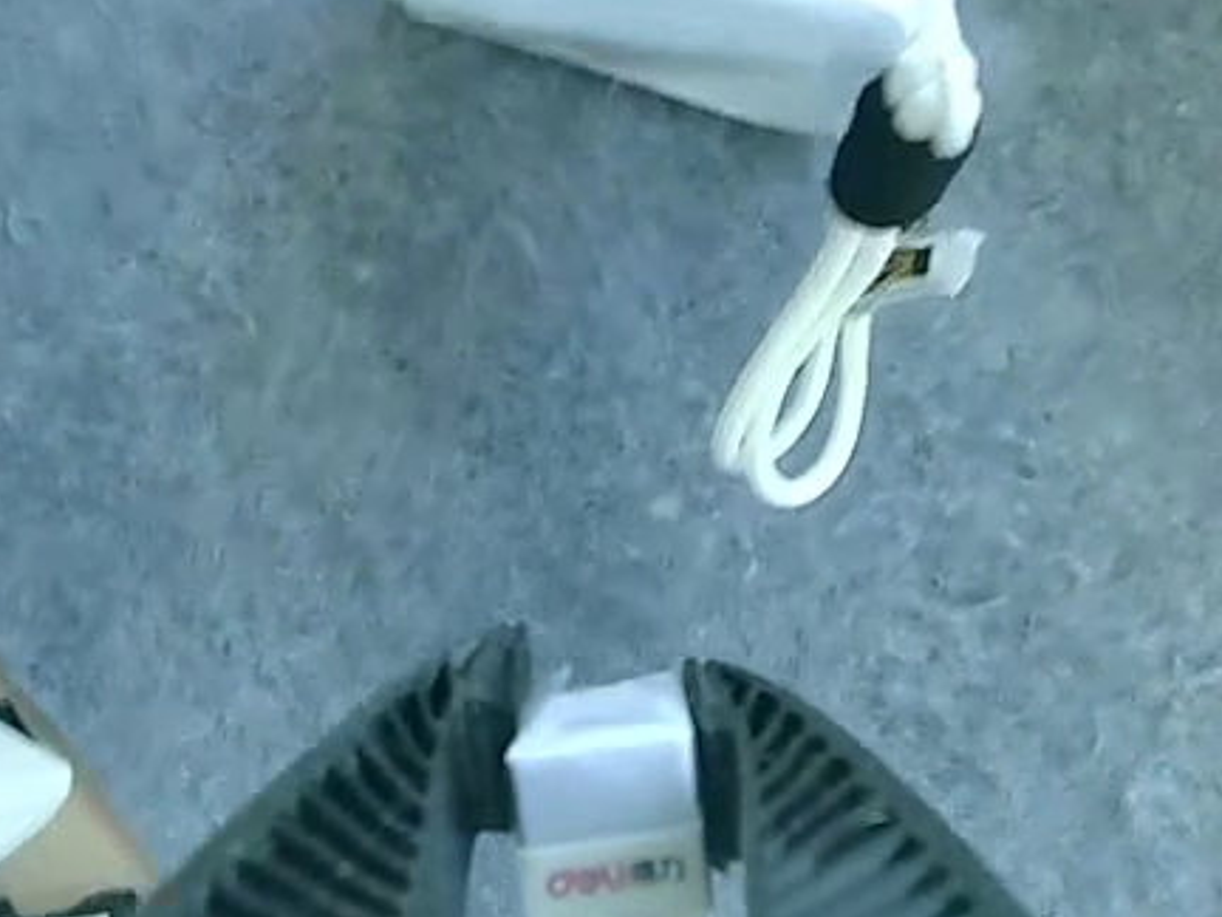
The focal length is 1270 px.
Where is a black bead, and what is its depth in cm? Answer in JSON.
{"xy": [889, 176], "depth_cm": 19.3}
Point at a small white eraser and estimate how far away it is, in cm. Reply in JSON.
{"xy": [612, 813], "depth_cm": 11.6}
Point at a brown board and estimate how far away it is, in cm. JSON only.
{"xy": [80, 844], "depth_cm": 29.6}
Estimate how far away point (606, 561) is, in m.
0.313
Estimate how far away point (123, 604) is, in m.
0.307
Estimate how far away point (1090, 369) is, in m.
0.330
